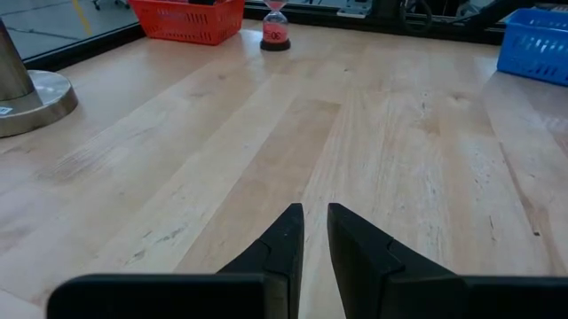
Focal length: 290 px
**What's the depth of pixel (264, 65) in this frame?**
372 mm.

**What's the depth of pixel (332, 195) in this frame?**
193 mm.

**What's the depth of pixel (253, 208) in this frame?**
183 mm.

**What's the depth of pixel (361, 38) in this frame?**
467 mm.

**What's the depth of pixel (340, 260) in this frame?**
87 mm.

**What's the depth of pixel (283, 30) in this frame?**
408 mm.

